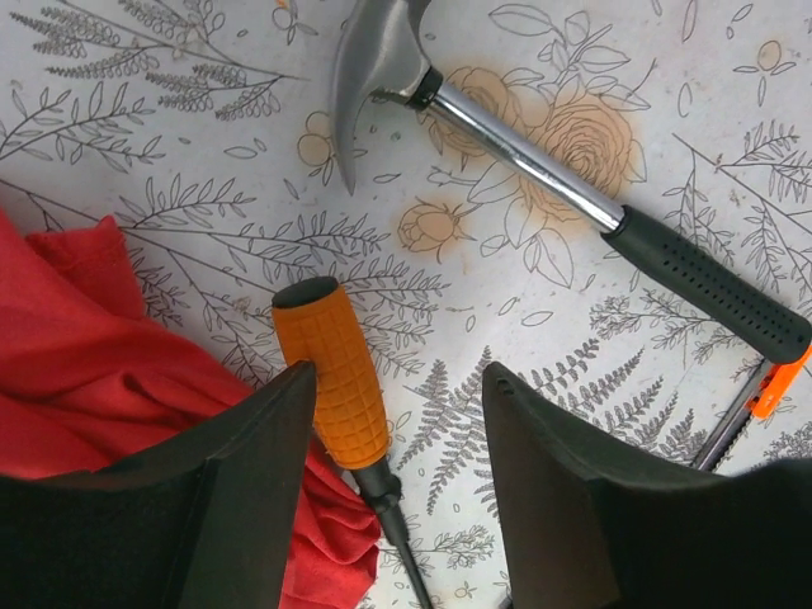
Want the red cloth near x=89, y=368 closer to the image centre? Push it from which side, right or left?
Left.
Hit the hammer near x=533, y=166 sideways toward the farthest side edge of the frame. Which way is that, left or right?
Left.
